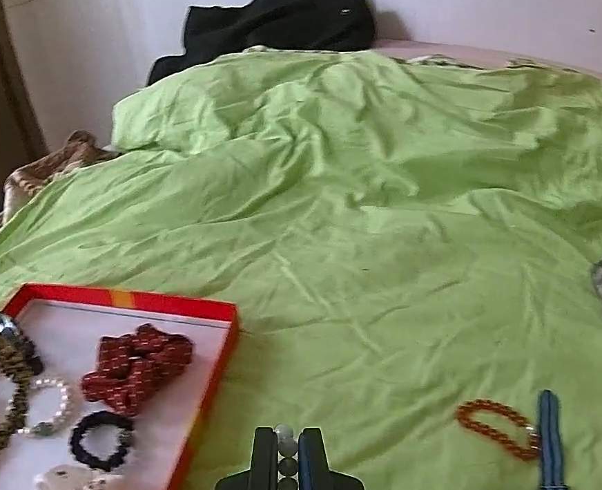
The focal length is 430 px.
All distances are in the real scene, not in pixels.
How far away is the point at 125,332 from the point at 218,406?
0.131m

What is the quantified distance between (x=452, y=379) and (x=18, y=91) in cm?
127.0

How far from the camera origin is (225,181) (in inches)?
21.71

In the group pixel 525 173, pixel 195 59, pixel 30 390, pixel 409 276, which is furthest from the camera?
pixel 195 59

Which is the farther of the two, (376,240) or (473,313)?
(376,240)

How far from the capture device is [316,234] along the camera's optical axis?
500mm

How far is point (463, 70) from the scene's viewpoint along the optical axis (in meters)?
0.502

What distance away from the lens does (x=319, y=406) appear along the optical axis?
305 mm

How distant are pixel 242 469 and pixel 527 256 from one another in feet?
1.228

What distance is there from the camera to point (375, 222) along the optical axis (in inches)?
19.58

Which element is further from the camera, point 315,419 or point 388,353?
point 388,353

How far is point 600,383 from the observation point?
0.291 m

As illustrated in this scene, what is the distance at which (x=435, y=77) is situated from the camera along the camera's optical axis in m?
0.511

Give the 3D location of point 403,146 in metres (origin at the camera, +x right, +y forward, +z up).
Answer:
(0.128, 0.516, 0.127)

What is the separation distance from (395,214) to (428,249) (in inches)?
2.61

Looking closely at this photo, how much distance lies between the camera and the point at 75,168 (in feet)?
2.318

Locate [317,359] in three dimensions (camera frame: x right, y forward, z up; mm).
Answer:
(14, 343, -95)

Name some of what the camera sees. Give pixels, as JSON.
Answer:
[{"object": "pale bead bracelet", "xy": [284, 454]}, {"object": "amber bead bracelet", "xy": [495, 426]}]
